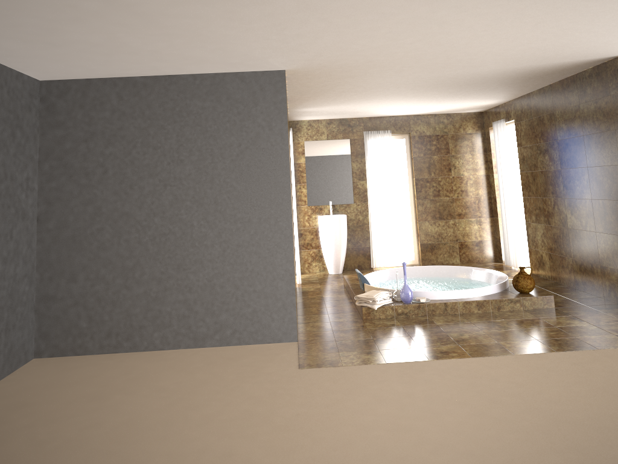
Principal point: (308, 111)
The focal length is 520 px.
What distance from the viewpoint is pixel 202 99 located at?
4.98 meters

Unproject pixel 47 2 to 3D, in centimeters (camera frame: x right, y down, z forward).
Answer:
(-152, -63, 303)

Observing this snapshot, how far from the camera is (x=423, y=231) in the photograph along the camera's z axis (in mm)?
8631

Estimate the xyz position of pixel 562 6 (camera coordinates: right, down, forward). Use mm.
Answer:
(1744, -722, 3593)

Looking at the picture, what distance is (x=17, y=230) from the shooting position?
442 centimetres

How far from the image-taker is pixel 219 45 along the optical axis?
4083mm

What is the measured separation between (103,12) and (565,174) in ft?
18.3

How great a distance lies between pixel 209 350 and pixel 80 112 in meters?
2.47

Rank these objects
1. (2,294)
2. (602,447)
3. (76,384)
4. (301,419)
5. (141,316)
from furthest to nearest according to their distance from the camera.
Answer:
(141,316)
(2,294)
(76,384)
(301,419)
(602,447)

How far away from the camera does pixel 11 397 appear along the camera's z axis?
3.70 metres

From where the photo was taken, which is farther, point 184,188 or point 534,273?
point 534,273

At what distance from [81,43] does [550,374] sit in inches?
160

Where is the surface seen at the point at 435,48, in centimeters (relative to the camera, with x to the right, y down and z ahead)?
(110, -55, 454)

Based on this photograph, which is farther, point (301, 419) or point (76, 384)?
point (76, 384)

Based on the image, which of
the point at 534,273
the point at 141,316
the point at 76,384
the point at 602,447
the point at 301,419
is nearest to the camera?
the point at 602,447

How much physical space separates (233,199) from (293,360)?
1479mm

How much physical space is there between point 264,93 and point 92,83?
1.64 meters

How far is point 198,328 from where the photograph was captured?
468 cm

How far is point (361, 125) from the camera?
8858 mm

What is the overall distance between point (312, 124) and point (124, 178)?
14.4ft

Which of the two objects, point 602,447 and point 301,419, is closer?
point 602,447

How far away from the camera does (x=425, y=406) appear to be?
3192 millimetres

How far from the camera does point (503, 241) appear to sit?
8445 mm
